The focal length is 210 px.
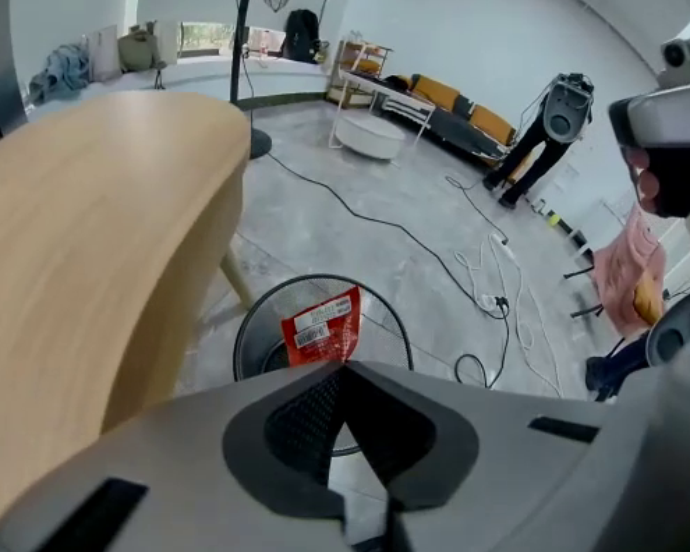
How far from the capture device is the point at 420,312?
0.68 metres

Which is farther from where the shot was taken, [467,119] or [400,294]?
[467,119]

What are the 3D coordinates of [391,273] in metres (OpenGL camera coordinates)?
(0.163, 0.006, -0.738)

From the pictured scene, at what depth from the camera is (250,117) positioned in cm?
118.1

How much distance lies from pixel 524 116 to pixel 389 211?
2812mm

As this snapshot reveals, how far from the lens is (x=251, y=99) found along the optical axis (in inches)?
47.04

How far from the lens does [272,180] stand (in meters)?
0.84

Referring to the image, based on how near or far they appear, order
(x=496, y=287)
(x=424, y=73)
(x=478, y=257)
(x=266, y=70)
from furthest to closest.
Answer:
1. (x=424, y=73)
2. (x=266, y=70)
3. (x=478, y=257)
4. (x=496, y=287)

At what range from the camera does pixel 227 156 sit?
12.3 cm

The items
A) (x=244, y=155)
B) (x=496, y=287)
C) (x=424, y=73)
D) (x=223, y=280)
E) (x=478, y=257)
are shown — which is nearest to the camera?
(x=244, y=155)

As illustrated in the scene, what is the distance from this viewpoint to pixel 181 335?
0.423 ft

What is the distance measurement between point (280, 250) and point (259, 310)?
420mm

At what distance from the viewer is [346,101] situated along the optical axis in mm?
1825

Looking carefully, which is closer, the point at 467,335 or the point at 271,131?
the point at 467,335

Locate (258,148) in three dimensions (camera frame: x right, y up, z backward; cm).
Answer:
(-43.9, 63.6, -90.9)

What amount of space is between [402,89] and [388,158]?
1.519 ft

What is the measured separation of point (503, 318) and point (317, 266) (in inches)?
31.72

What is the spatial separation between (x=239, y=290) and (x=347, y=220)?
0.53m

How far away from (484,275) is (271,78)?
6.529 ft

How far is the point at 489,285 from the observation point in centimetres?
87.6

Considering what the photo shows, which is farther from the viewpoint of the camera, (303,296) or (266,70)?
(266,70)

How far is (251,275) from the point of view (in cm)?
57.8

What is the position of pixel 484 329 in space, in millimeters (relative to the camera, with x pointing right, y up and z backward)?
(534, -215, -719)
